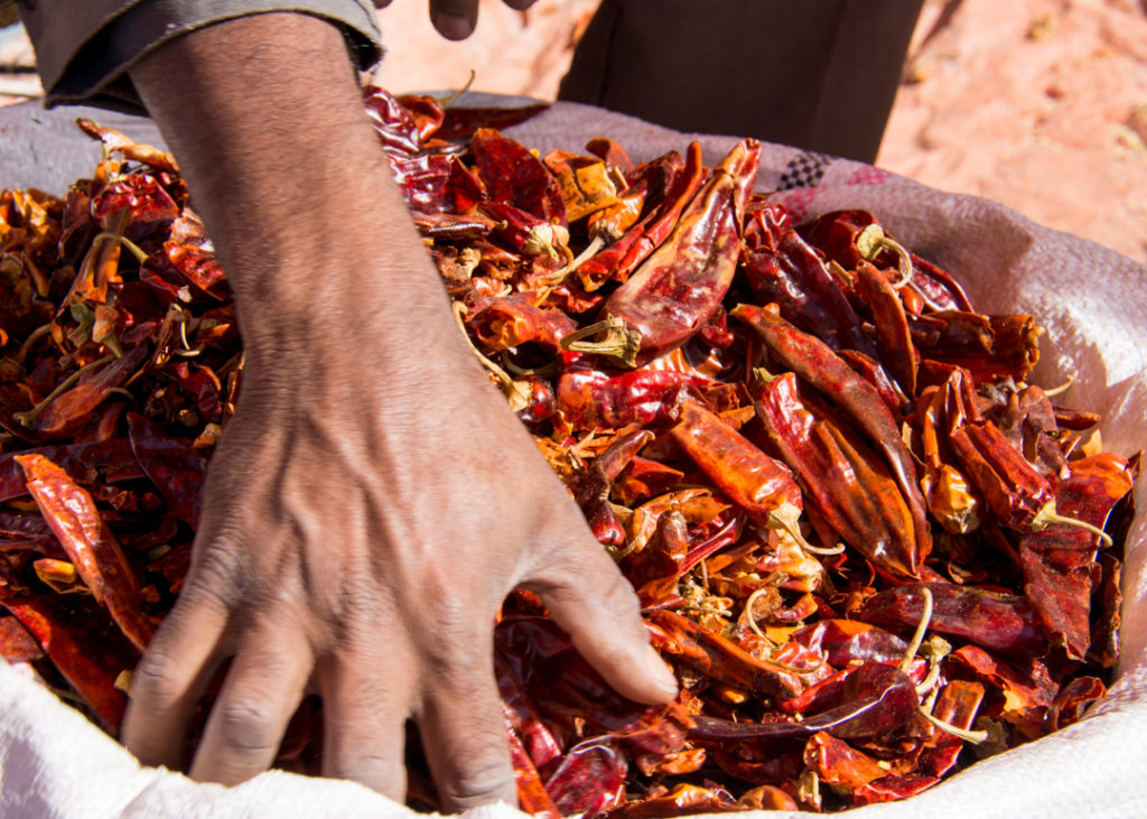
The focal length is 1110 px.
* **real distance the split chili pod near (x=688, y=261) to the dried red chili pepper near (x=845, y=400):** 7.1 centimeters.
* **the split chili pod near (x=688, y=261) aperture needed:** 2.6 centimeters.
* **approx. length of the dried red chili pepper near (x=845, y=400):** 9.8 centimeters.
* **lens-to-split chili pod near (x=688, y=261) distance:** 37.5 centimeters.
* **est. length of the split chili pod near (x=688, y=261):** 8.5 centimeters.
